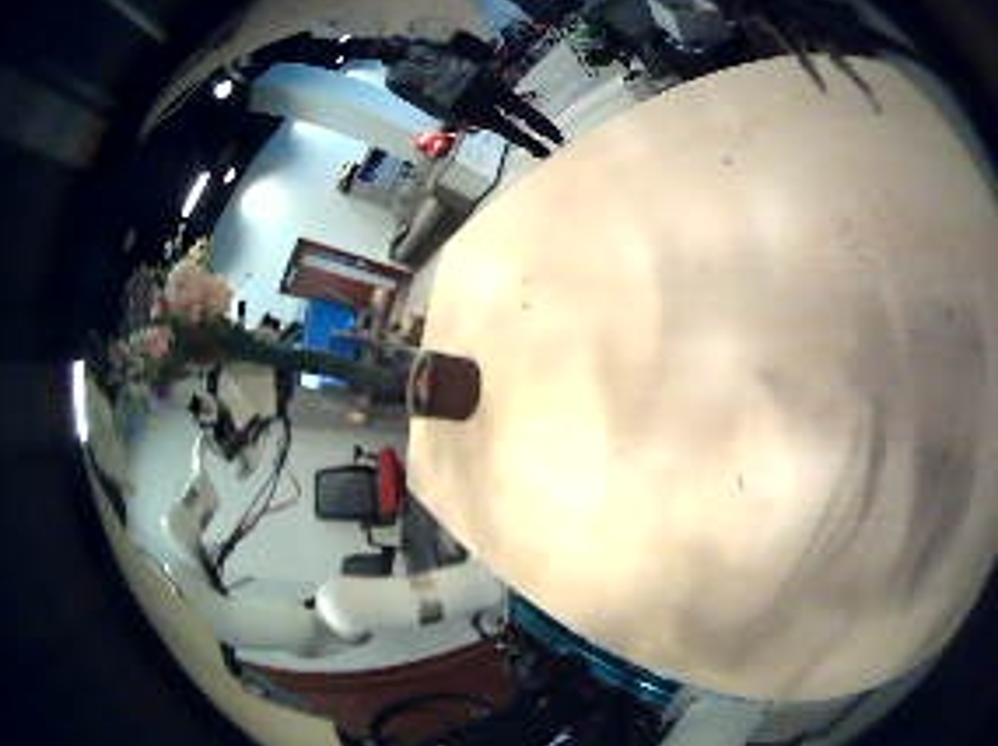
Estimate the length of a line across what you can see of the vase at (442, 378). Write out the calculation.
True size ≈ 10.3 cm
Edges: (442, 355), (442, 418)
Size in the image = 418 - 355 = 63 px
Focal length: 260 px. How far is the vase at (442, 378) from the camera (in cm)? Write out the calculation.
Depth = focal length * true size / size in the image = 260 * 10.3 / 63 = 42.5 cm
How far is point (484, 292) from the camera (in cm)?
49.9
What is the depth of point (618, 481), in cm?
24.0
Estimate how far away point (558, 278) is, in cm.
35.3
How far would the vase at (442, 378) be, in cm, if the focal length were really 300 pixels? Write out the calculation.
Depth = focal length * true size / size in the image = 300 * 10.3 / 63 = 49.0 cm
